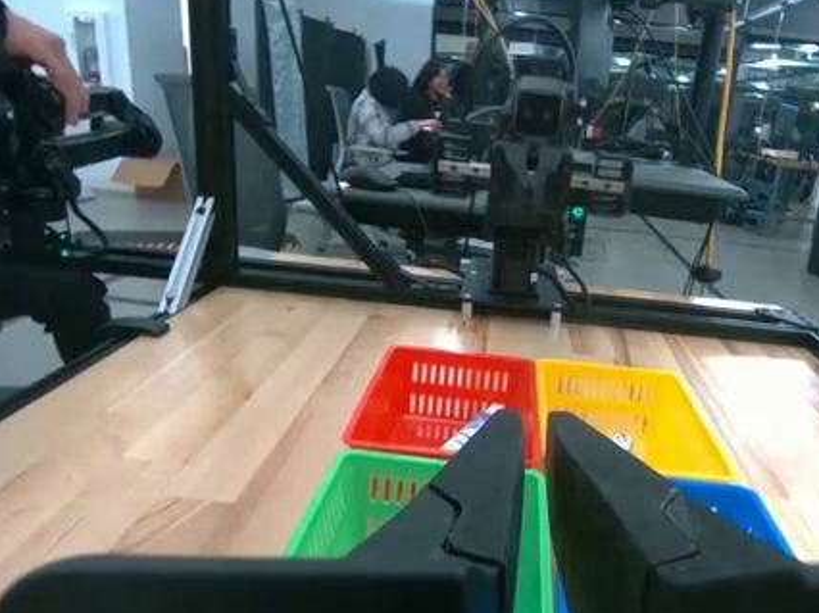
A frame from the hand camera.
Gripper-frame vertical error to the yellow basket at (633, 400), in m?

You'd move 0.17 metres down.

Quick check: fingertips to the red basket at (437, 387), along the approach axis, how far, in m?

Still 0.35 metres.

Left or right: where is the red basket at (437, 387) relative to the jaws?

Should be left.

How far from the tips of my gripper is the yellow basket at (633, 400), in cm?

Roughly 39 centimetres.

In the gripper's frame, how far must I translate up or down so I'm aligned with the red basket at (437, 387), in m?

Move the gripper 0.16 metres down.

